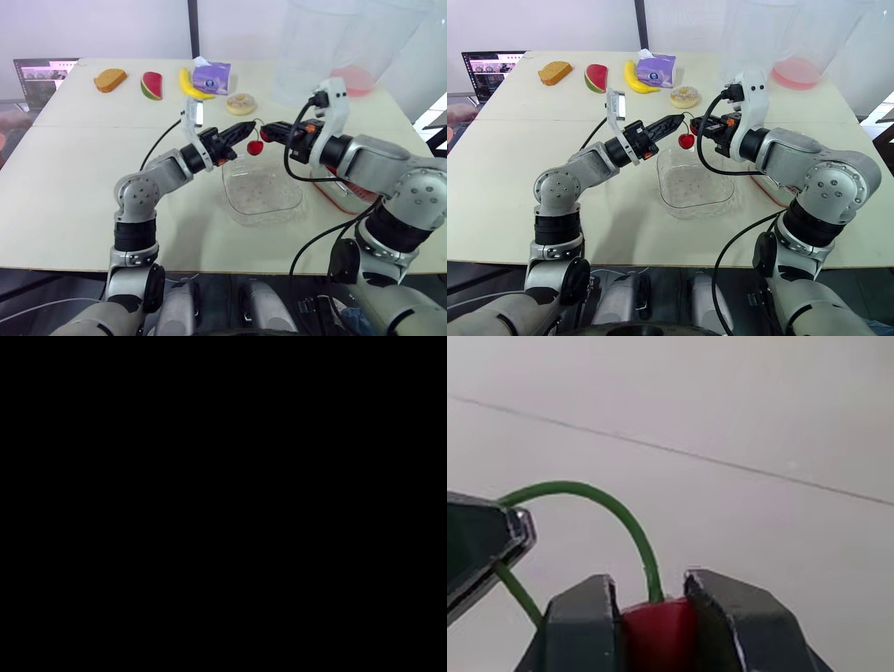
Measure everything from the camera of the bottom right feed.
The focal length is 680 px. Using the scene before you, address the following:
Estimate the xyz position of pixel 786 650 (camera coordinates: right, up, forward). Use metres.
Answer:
(0.012, -0.016, 0.073)

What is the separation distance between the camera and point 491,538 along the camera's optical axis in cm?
9.8

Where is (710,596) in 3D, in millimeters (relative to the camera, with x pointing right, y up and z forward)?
(5, -12, 86)

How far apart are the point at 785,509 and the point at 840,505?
2.5 centimetres

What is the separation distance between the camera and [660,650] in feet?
0.284

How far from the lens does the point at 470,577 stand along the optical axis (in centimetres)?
9.8

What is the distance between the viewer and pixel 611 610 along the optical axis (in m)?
0.080

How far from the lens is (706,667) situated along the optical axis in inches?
3.25

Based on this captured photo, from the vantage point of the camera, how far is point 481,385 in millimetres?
468

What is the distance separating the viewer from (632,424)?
0.397 m

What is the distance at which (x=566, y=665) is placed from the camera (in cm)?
6.9

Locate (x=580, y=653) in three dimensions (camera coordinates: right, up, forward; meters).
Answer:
(-0.010, -0.016, 0.071)

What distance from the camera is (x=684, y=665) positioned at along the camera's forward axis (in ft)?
0.282
